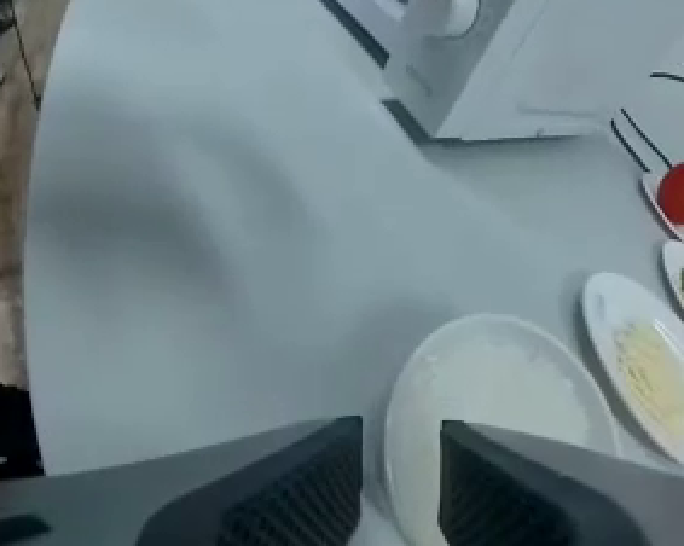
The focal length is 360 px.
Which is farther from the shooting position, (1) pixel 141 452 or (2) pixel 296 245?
(2) pixel 296 245

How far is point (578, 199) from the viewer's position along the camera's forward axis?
0.964ft

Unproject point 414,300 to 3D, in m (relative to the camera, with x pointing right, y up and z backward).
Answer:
(0.037, -0.015, -0.185)

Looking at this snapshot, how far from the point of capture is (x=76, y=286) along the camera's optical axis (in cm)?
14.4

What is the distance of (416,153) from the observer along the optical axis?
25.5cm

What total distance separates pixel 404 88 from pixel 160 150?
17.1cm

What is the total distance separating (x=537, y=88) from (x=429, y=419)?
244mm

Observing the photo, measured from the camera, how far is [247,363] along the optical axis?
0.148 m

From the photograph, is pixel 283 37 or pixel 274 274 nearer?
pixel 274 274

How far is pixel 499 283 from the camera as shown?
20.7 centimetres

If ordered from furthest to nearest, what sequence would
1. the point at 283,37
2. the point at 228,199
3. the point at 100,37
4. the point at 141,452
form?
the point at 283,37 → the point at 100,37 → the point at 228,199 → the point at 141,452

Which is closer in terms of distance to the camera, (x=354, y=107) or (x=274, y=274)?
(x=274, y=274)

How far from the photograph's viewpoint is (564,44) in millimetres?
193

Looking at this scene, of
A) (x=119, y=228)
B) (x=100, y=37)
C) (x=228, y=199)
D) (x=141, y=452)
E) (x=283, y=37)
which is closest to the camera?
(x=141, y=452)

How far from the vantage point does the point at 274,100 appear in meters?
0.245

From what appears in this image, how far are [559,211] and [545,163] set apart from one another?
69 mm

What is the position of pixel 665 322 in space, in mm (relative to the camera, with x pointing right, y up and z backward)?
(247, -43, -214)

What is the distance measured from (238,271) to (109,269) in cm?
5.7

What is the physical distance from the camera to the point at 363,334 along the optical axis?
16.8 centimetres

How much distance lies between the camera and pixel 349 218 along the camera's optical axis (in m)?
0.204

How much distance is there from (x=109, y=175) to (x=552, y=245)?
289 millimetres

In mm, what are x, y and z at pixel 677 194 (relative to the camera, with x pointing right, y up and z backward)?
(398, 91, -318)

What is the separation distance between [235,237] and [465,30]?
17.7 cm
